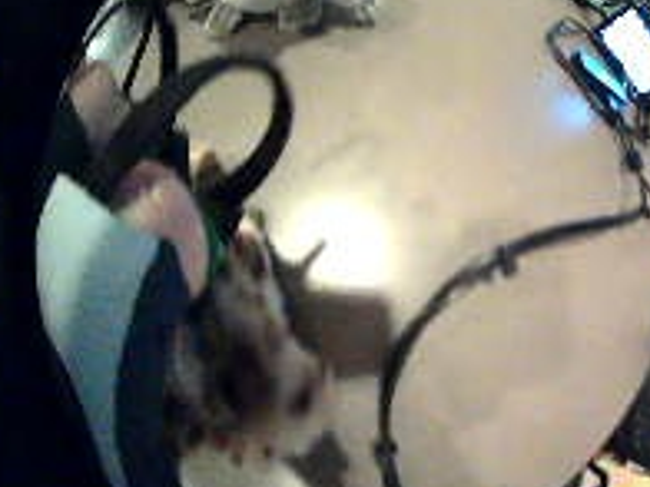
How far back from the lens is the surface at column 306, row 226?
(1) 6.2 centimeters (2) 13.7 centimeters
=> (2) 13.7 centimeters
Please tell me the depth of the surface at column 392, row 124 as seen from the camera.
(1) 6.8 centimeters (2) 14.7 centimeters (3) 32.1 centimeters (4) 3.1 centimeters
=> (2) 14.7 centimeters
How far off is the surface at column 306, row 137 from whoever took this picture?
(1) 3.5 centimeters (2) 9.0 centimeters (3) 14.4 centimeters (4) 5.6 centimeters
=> (3) 14.4 centimeters
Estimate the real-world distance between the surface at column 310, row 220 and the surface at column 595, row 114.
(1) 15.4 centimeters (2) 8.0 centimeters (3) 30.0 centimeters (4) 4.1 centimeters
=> (3) 30.0 centimeters
